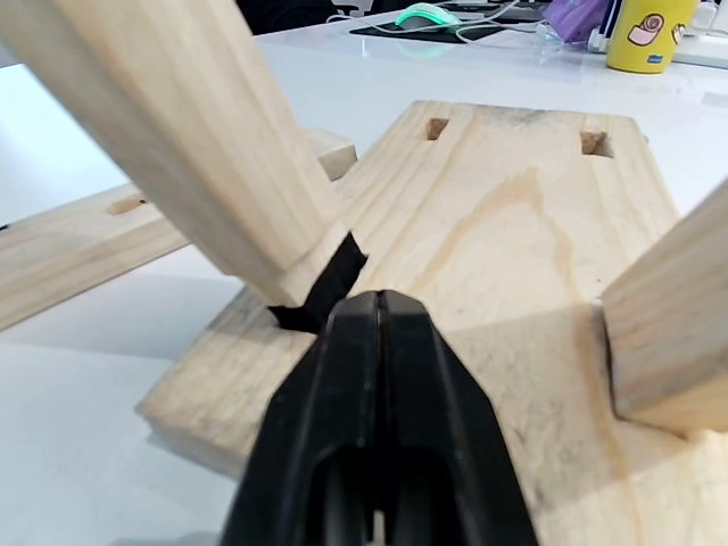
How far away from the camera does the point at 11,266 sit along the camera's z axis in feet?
0.456

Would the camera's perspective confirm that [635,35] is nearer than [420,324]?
No

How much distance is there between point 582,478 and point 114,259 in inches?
7.40

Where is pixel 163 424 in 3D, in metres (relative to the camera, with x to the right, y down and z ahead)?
(-0.051, 0.034, 0.086)

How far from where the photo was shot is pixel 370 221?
13.8 cm

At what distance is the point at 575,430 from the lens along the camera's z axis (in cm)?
7.9

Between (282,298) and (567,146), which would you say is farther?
(567,146)

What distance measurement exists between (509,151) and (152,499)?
196 mm

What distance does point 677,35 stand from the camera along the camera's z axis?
0.389 metres

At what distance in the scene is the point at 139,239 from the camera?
160 millimetres

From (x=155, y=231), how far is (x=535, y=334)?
16.7cm

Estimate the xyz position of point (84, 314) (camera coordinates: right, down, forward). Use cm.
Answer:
(-11.6, 1.0, 14.2)

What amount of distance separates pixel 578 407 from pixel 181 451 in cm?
10.2

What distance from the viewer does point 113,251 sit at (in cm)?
15.5

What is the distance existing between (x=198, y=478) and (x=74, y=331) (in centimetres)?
8.9

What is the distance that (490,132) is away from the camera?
189 mm

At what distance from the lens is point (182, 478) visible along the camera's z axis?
92mm

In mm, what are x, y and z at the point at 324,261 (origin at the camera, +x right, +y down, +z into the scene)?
(-13, -9, 104)

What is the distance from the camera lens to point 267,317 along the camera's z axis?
0.106 metres

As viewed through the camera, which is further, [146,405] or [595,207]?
[595,207]

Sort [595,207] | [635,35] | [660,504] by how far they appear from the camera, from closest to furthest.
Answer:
[660,504] → [595,207] → [635,35]

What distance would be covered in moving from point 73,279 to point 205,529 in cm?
12.5

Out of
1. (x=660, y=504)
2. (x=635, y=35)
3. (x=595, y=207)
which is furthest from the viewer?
(x=635, y=35)
